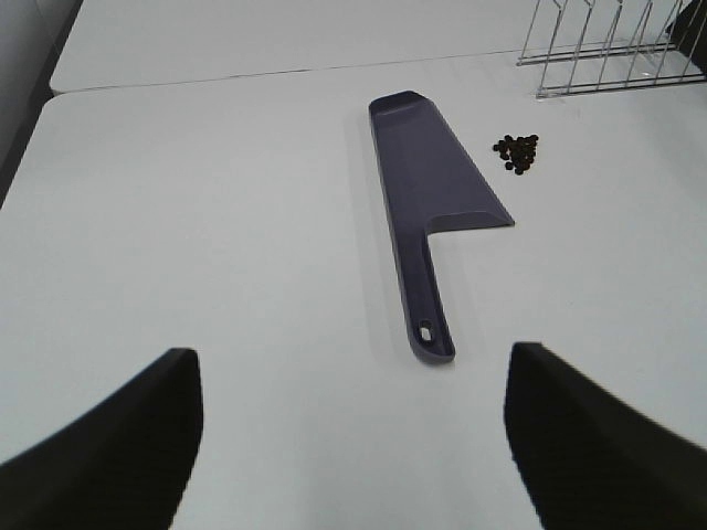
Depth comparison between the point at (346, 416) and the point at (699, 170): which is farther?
the point at (699, 170)
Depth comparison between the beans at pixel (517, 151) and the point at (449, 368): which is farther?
the beans at pixel (517, 151)
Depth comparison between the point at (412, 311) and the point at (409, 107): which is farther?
the point at (409, 107)
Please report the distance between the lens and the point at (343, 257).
0.477 m
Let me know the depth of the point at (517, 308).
0.439 m
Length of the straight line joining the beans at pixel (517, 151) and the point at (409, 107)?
0.132 m
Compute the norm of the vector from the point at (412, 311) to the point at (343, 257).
0.083 m
